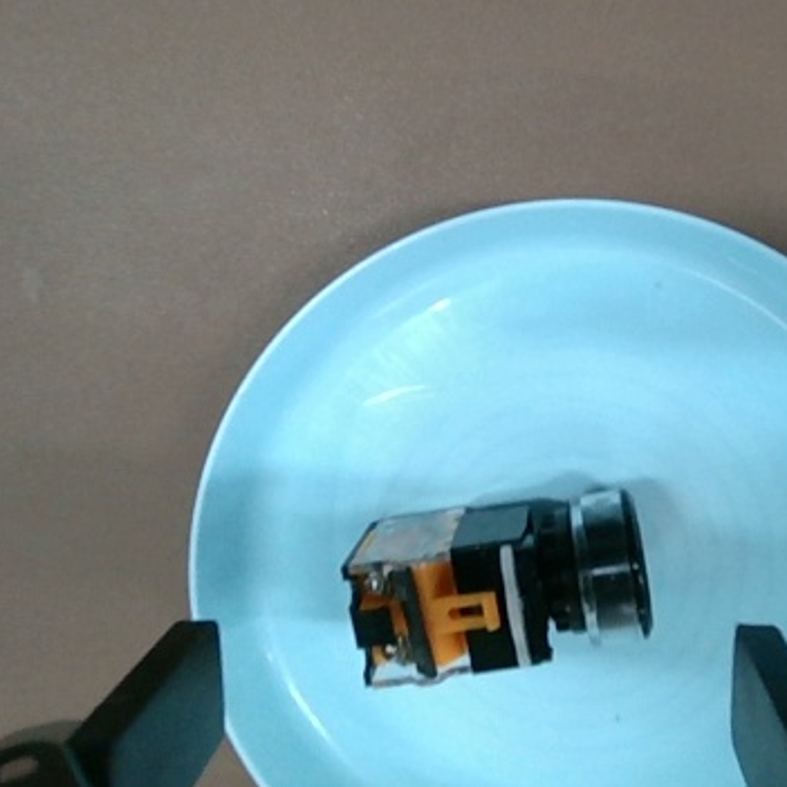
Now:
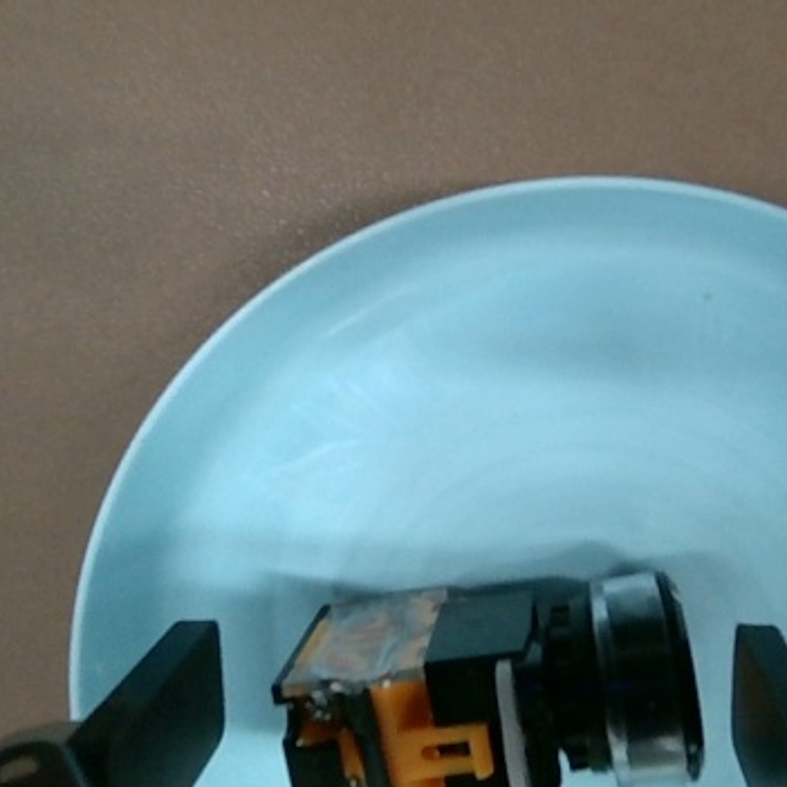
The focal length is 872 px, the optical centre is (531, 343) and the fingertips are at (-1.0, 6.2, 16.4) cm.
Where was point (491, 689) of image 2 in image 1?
[498, 565]
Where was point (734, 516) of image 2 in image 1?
[682, 453]
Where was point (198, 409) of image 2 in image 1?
[278, 377]
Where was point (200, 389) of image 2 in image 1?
[279, 361]
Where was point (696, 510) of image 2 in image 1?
[652, 447]
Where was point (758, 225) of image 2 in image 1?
[695, 234]
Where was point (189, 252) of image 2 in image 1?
[268, 257]
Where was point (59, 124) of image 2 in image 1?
[168, 162]
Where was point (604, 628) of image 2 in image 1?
[579, 529]
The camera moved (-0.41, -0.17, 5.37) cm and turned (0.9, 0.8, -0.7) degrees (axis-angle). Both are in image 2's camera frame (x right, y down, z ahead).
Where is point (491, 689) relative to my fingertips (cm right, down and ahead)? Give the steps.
In image 1: (498, 565)
Lens distortion: small
Without the rotation = (498, 565) rotated by (-0.9, -0.8, 0.7) degrees = (483, 579)
Disparity in y = 579 − 689 = -110 px
Pixels from centre = 579 − 343 = 236 px
Depth = (focal length × move down − pixels from centre × move ahead) / disparity = (872 × (-0.17) − 236 × 5.37) / (-110) = (-148.24 − 1267.32) / (-110) = -1415.56 / (-110) = 12.9 cm
Right of the camera = (x − centre x) × depth / focal length = (491 − 531) × 12.9 / 872 = -0.6 cm
Down from the camera = (y − centre y) × depth / focal length = (689 − 343) × 12.9 / 872 = 5.1 cm
Offset = (right, down, depth) − fingertips = (-0.6, 5.1, 12.9) − (-1.0, 6.2, 16.4) = (0.4, -1.1, -3.5) cm
If I closed now, would that point be between the fingertips? maybe
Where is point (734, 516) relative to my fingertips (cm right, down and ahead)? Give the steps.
In image 1: (682, 453)
Lens distortion: small
Without the rotation = (682, 453) rotated by (-0.9, -0.8, 0.7) degrees = (668, 468)
Disparity in x = 668 − 734 = -66 px
Pixels from centre = 668 − 531 = 137 px
Depth = (focal length × move right − pixels from centre × move ahead) / disparity = (872 × (-0.41) − 137 × 5.37) / (-66) = (-357.52 − 735.69) / (-66) = -1093.21 / (-66) = 16.6 cm
Right of the camera = (x − centre x) × depth / focal length = (734 − 531) × 16.6 / 872 = 3.9 cm
Down from the camera = (y − centre y) × depth / focal length = (516 − 343) × 16.6 / 872 = 3.3 cm
Offset = (right, down, depth) − fingertips = (3.9, 3.3, 16.6) − (-1.0, 6.2, 16.4) = (4.9, -2.9, 0.2) cm
If I closed now, would that point be between the fingertips? no
